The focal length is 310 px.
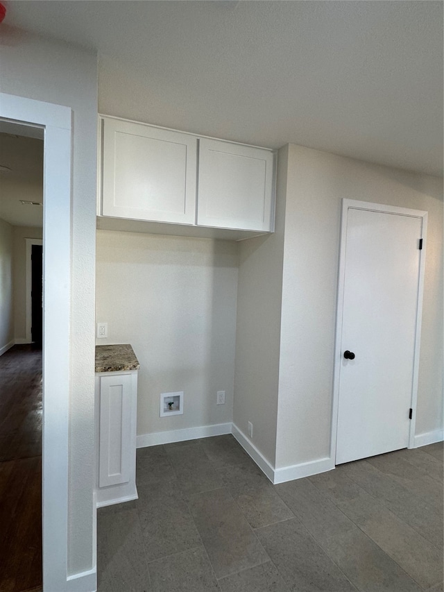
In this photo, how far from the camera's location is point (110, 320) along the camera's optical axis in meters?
2.46

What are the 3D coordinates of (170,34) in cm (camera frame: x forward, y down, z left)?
(122, -102, 20)

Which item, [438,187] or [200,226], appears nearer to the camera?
[200,226]

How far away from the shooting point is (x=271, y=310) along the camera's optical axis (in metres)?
2.32

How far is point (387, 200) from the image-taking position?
2510 millimetres

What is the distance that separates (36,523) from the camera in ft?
5.72

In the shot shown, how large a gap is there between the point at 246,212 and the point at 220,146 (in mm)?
465

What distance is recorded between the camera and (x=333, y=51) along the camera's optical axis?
50.5 inches

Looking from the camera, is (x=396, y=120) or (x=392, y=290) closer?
(x=396, y=120)

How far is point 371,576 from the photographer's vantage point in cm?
156

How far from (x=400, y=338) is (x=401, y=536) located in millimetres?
1420

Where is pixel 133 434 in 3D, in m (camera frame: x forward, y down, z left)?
(1.99, 0.88, 0.56)

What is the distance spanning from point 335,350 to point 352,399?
458 mm

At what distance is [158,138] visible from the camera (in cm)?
197

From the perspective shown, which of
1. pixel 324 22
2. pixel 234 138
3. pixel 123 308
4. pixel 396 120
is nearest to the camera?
pixel 324 22

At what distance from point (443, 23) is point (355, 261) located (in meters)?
1.49

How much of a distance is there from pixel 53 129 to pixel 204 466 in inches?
92.7

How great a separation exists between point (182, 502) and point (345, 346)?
5.21ft

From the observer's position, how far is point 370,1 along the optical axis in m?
1.04

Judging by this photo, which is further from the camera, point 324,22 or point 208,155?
point 208,155

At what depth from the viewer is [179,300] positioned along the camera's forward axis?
2.68 m

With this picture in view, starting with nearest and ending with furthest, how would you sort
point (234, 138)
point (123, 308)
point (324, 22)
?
point (324, 22) < point (234, 138) < point (123, 308)

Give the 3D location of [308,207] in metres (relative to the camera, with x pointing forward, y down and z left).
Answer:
(2.23, -0.63, -0.62)
